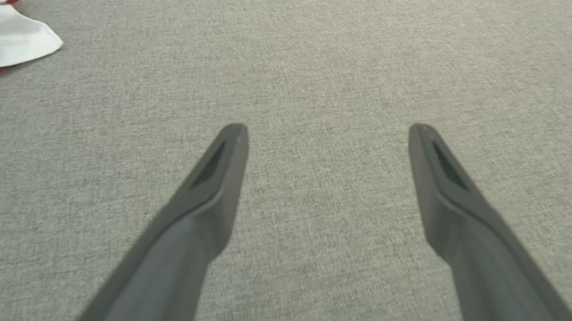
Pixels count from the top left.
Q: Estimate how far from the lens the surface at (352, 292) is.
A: 15.4 cm
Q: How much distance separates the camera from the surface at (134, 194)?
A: 17.8 cm
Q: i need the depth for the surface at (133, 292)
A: 6.7 cm
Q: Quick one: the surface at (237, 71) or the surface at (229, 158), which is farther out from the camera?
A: the surface at (237, 71)
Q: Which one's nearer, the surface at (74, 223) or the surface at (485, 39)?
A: the surface at (74, 223)
